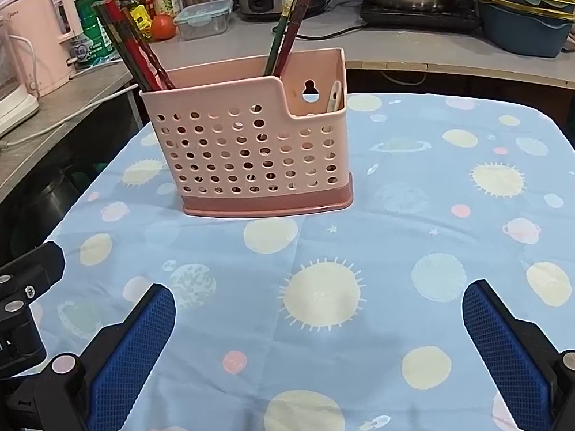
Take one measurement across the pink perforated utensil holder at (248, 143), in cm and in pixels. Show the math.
Physical size ≈ 15.9 cm
Edge pixels: (241, 58), (255, 216)
Apparent size = √((255 − 241)² + (216 − 58)²) = 159 px
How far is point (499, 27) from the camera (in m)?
0.625
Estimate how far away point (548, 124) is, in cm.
46.6
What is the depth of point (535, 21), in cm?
55.3
